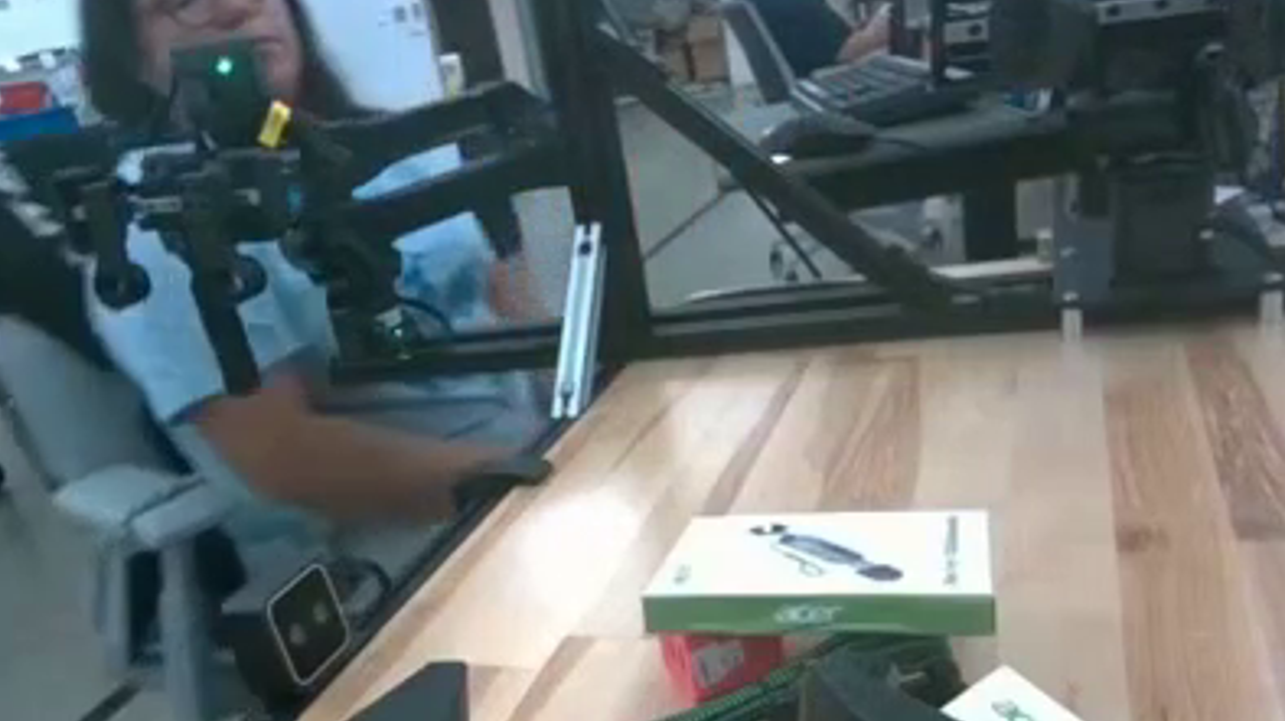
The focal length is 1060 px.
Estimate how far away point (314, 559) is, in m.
0.48
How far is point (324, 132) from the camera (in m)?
0.84
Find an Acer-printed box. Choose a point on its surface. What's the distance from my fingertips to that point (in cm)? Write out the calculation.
Where the fingertips would meet: at (641, 701), depth ≈ 10.9 cm
Acer-printed box: at (807, 572), depth ≈ 37.9 cm
Forward = object depth − fingertip depth = 37.9 − 10.9 = 27.0 cm
Right of the fingertips ≈ 8.6 cm
Down from the fingertips ≈ 0.0 cm
Straight-line distance = √(forward² + right² + down²) = √(27.0² + 8.6² + 0.0²) = 28.3 cm
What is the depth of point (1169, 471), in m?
0.49
